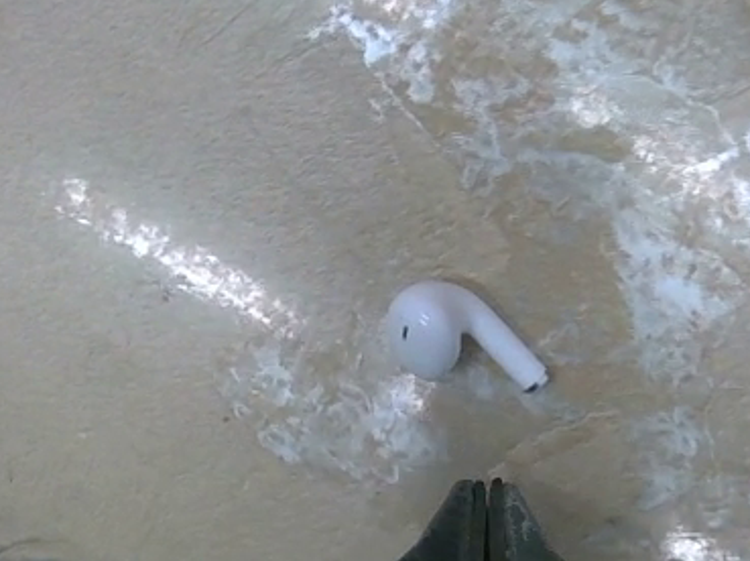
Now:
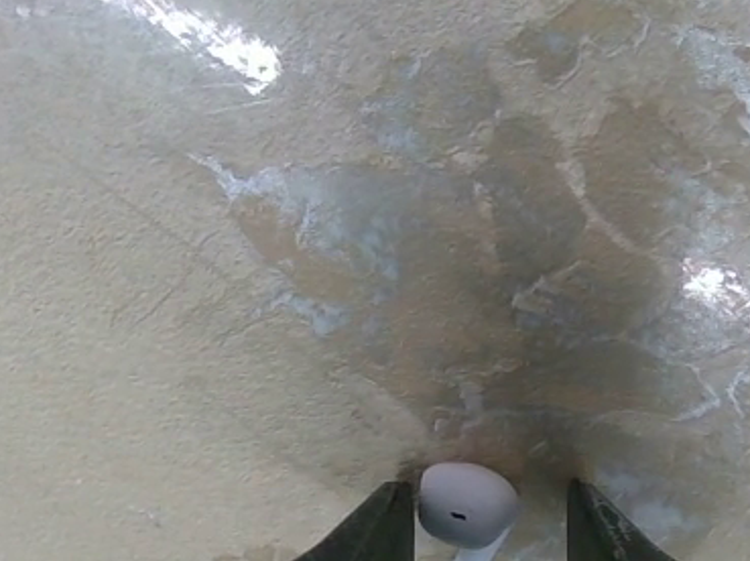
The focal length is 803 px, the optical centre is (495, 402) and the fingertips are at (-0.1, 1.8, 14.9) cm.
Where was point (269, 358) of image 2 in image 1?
[318, 88]
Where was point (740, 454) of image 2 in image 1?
out of view
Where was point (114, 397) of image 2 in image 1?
[161, 130]
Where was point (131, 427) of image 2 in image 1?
[168, 169]
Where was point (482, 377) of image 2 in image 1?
[516, 114]
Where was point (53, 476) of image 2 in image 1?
[75, 230]
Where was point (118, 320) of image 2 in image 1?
[186, 41]
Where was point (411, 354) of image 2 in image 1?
[452, 86]
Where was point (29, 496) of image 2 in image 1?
[43, 257]
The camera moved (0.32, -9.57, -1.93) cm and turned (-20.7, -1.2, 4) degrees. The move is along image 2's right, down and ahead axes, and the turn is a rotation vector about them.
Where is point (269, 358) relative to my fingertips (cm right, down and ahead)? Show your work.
Match in image 1: (318, 88)
Lens distortion: small
Without the rotation = (318, 88) rotated by (20.7, 1.2, -4) degrees = (256, -301)
Shift in y = -301 − 358 = -659 px
Pixels from centre = -301 − 402 = -703 px
Depth = (focal length × move down − pixels from centre × move ahead) ÷ shift = (803 × (-9.57) − (-703) × (-1.93)) ÷ (-659) = (-7684.71 − 1356.79) ÷ (-659) = -9041.5 ÷ (-659) = 13.7 cm
Right of the camera = (x − centre x) × depth ÷ focal length = (269 − 495) × 13.7 ÷ 803 = -3.9 cm
Down from the camera = (y − centre y) × depth ÷ focal length = (358 − 402) × 13.7 ÷ 803 = -0.8 cm
From the fingertips = (right, down, depth) − fingertips = (-3.9, -0.8, 13.7) − (-0.1, 1.8, 14.9) = (-3.8, -2.6, -1.2) cm
Between the fingers? no
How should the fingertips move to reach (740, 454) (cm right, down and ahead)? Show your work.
Match in image 1: out of view, so can't triangulate
Depth by eye ≈ 14.3 cm
Right of the camera = (x − centre x) × depth ÷ focal length = (740 − 495) × 14.3 ÷ 803 = 4.4 cm
Down from the camera = (y − centre y) × depth ÷ focal length = (454 − 402) × 14.3 ÷ 803 = 0.9 cm
From the fingertips = (right, down, depth) − fingertips = (4.4, 0.9, 14.3) − (-0.1, 1.8, 14.9) = (4.5, -0.9, -0.6) cm
Between the fingers? maybe
